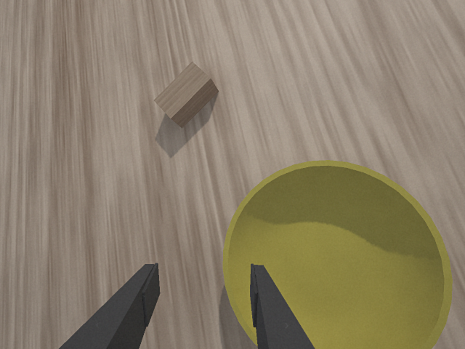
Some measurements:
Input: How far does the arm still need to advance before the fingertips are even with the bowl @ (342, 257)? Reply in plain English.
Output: Along the tool axis, the bowl sits beyond the tool tip by 3.1 centimeters.
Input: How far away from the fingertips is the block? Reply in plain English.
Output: Measured at the fingertips, my distance to the block is 12.0 centimeters.
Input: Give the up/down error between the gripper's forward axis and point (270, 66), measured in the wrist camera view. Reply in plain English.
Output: In end-effector coordinates, the vertical delta from the gripper's pointing axis to point (270, 66) is 9.7 centimeters up.
